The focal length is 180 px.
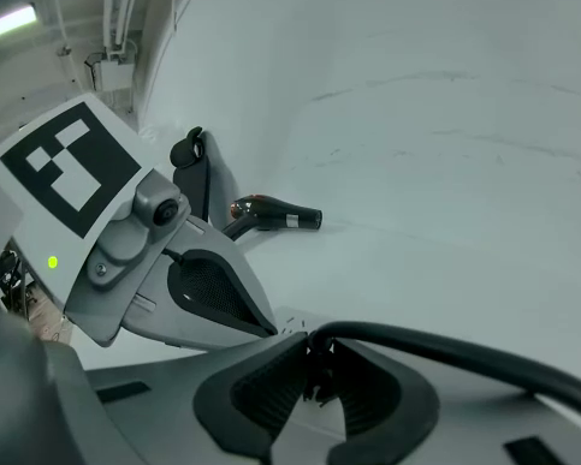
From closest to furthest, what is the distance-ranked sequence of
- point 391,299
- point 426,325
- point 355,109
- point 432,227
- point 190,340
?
point 190,340 → point 426,325 → point 391,299 → point 432,227 → point 355,109

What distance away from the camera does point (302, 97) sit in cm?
40.7

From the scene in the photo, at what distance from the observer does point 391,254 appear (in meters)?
0.28

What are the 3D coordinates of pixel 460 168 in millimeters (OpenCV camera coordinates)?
(282, -118, 223)

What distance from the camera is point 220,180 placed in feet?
2.87

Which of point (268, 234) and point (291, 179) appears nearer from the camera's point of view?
point (268, 234)

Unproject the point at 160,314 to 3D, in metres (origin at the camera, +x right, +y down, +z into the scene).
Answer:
(-0.078, 0.046, 0.093)

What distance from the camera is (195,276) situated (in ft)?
0.43

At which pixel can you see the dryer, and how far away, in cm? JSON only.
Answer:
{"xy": [277, 215], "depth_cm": 42.3}

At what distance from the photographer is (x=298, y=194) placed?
524 mm

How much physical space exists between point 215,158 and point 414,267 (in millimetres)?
915

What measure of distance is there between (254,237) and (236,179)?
1.401 ft

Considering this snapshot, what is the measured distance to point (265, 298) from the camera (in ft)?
0.47

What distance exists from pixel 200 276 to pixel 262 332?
2.45 inches

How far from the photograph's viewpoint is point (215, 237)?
14.2 centimetres

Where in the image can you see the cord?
[484, 365]

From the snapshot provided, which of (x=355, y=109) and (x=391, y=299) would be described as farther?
(x=355, y=109)

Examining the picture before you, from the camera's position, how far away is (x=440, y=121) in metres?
0.22

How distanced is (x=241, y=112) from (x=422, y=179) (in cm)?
62.2
